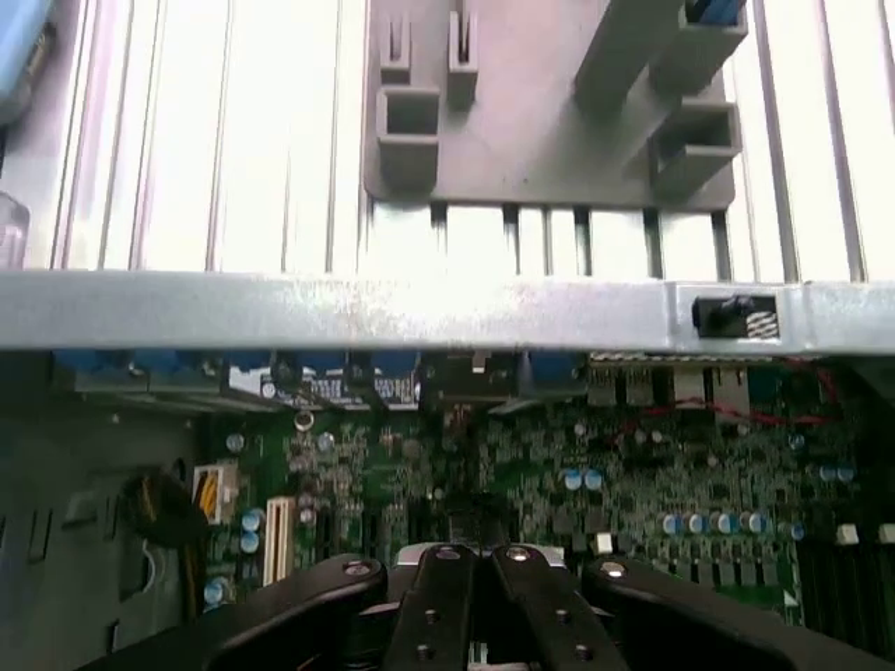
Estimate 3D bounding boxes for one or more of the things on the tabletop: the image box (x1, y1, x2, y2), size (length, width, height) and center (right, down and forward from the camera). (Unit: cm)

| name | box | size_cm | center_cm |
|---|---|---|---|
| gray plastic fixture | [376, 85, 441, 193] | [3.5, 2.9, 4.6] | [-1.9, -9.7, 28.2] |
| gray plastic fixture | [650, 98, 741, 201] | [3.5, 3.3, 4.6] | [12.7, -9.5, 29.1] |
| gray plastic fixture | [448, 11, 478, 109] | [4.3, 1.5, 3.3] | [0.8, -15.0, 30.1] |

